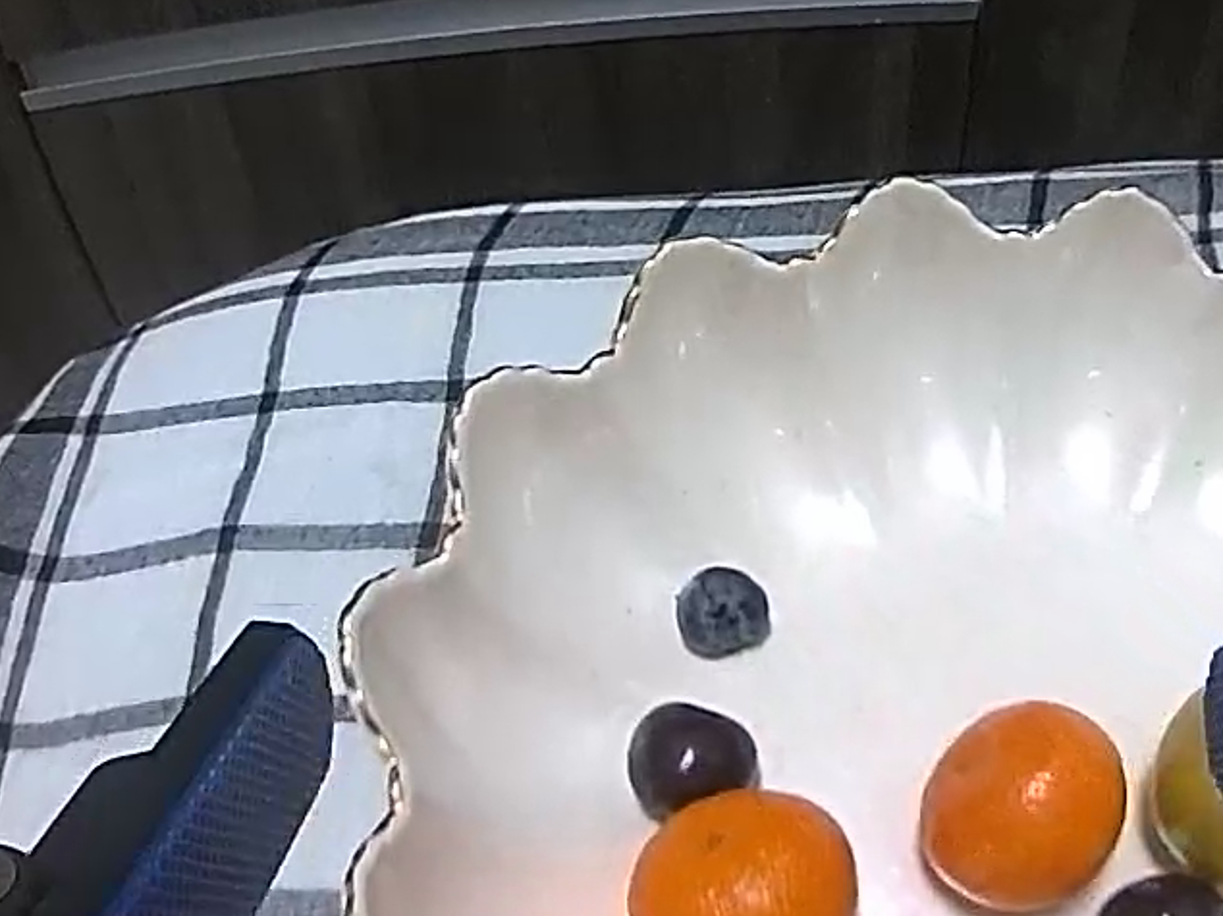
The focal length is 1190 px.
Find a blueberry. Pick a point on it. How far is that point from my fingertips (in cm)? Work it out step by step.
Where the fingertips would meet: pixel (764, 622), depth: about 13.1 cm
Blueberry: pixel (689, 753), depth: about 24.2 cm
Ahead = object depth - fingertip depth = 24.2 - 13.1 = 11.1 cm
Right of the fingertips: about -1.6 cm
Down from the fingertips: about 6.0 cm
Total distance = sqrt(ahead^2 + right^2 + down^2) = sqrt(11.1^2 + (-1.6)^2 + 6.0^2) = 12.7 cm
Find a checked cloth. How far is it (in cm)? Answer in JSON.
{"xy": [228, 465], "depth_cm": 32.9}
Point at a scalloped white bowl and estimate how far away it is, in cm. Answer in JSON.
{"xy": [990, 465], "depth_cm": 31.8}
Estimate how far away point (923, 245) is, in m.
0.313
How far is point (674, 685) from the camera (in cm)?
27.6
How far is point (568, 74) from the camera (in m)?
0.668
